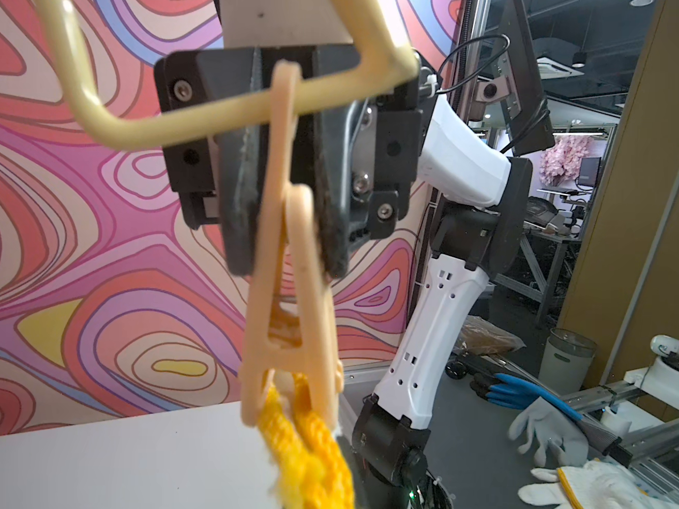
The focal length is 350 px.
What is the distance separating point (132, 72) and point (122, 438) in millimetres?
503

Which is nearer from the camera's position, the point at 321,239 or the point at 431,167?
the point at 321,239

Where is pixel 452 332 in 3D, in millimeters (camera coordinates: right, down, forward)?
(138, 91, 433)

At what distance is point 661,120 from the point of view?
1973 mm

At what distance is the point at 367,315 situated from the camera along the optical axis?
76.7 cm

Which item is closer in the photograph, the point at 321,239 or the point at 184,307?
the point at 321,239

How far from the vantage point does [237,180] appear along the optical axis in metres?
0.07

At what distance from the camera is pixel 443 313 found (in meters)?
0.43

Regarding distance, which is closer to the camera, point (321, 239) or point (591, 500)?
point (321, 239)

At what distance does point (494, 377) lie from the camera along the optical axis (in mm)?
708

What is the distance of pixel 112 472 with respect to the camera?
1.484ft

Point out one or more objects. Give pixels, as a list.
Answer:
- peach clip [287,306]

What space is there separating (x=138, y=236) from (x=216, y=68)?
1.684 ft

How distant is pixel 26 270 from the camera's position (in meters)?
0.48

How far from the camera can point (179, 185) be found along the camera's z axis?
0.463ft

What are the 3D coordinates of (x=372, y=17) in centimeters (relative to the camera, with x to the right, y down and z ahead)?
(0.6, -4.0, 6.4)

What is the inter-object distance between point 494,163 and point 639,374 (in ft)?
2.57

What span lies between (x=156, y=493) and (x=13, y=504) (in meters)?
0.16
